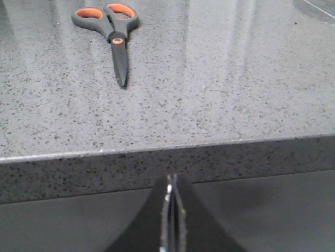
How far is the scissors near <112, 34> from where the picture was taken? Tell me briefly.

The scissors near <112, 34> sits about 32.5 centimetres away.

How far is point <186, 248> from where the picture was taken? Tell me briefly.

Point <186, 248> sits about 7.1 centimetres away.

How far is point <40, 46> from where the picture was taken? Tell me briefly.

Point <40, 46> sits about 31.3 centimetres away.

